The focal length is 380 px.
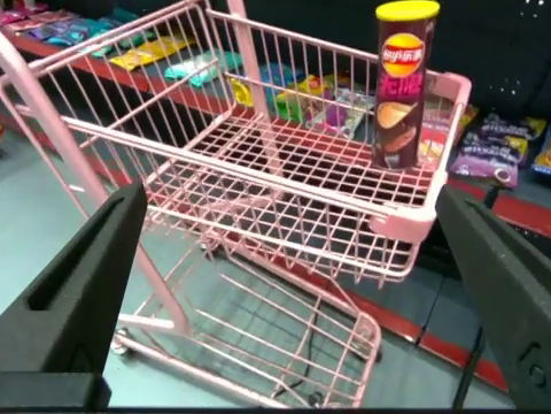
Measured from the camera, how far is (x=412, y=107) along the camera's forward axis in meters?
0.479

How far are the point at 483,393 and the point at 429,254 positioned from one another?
0.348 metres

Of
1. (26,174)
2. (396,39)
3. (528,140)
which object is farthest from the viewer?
(26,174)

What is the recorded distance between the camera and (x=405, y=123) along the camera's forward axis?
493mm

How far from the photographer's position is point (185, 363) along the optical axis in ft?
2.784

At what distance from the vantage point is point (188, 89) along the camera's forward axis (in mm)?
939

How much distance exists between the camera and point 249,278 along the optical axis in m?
1.096

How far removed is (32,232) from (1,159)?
0.517 m

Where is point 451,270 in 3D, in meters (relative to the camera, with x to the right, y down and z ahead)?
(0.471, 0.171, 1.006)

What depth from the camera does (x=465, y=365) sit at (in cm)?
87.8

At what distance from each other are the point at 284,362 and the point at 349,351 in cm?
16.5

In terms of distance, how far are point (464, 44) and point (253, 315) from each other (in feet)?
2.703

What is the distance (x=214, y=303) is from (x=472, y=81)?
2.798 ft

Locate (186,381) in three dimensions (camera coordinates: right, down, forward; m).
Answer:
(-0.212, 0.416, 0.877)

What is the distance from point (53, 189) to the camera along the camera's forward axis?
56.60 inches

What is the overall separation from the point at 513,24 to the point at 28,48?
1404 millimetres

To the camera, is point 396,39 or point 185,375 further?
point 185,375

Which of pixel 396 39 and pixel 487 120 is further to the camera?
pixel 487 120

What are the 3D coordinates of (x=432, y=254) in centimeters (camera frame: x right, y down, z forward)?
(42.3, 13.0, 101.6)

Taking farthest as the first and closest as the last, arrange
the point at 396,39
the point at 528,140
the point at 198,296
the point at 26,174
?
the point at 26,174, the point at 198,296, the point at 528,140, the point at 396,39

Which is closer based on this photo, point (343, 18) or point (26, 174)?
point (343, 18)

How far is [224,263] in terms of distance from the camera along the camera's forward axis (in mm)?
1136

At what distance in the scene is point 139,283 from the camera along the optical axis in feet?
3.567
